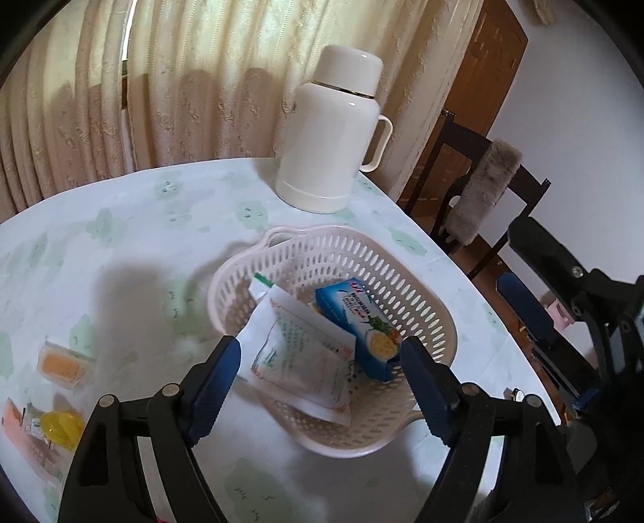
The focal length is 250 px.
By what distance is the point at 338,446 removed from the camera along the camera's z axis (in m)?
0.110

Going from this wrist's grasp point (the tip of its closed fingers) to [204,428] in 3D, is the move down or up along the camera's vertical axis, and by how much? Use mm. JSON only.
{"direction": "down", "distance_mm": 20}

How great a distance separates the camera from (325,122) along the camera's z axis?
0.272 meters

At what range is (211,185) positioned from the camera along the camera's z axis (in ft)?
1.133

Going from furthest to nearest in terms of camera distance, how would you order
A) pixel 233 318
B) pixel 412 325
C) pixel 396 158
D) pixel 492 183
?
1. pixel 396 158
2. pixel 492 183
3. pixel 412 325
4. pixel 233 318

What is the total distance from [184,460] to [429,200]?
2.159m

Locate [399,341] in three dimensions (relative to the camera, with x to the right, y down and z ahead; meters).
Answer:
(0.068, 0.059, 0.201)

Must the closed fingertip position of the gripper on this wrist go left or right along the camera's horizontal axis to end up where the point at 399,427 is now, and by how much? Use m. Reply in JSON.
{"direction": "right", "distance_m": 0.047}

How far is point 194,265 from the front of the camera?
0.807 ft

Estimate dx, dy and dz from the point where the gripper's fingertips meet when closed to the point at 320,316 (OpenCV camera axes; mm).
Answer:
(0, -3, 52)

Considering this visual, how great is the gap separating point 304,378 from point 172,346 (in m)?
0.126

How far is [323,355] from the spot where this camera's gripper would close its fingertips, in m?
0.041

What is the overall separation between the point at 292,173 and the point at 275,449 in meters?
0.333

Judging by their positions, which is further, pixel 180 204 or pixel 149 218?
pixel 180 204

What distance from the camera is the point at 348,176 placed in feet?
1.136

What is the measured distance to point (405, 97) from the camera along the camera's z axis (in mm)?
856

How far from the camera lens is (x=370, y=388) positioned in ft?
0.601

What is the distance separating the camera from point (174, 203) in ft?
0.981

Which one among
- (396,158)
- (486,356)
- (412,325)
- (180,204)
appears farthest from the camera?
(396,158)

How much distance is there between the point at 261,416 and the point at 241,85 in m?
0.866

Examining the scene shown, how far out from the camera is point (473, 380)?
235mm

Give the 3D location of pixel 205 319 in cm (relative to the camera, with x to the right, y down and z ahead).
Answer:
(-10.8, 4.3, 21.1)

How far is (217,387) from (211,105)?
2.787 ft

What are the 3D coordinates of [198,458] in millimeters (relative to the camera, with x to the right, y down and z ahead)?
(-92, 139, 131)

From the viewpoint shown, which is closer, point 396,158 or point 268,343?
point 268,343

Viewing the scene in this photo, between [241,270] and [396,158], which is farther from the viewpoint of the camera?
[396,158]

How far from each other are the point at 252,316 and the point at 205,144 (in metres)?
0.833
